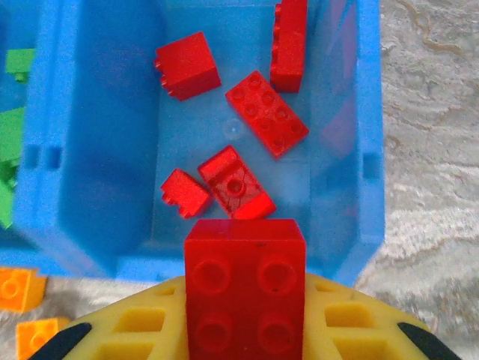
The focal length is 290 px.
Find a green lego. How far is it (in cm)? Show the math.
Position in the image: (20, 58)
Endpoints: (18, 81), (21, 49)
Size in pixels = sqrt((21 - 18)^2 + (81 - 49)^2) = 32 px
Actual size ≈ 2.4 cm
Distance = focal length * actual size / size in pixels = 290 * 2.4 / 32 = 21.8 cm
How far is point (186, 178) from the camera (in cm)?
20.6
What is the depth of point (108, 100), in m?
0.17
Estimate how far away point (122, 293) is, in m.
0.23
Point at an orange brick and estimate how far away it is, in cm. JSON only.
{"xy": [22, 289], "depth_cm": 22.1}
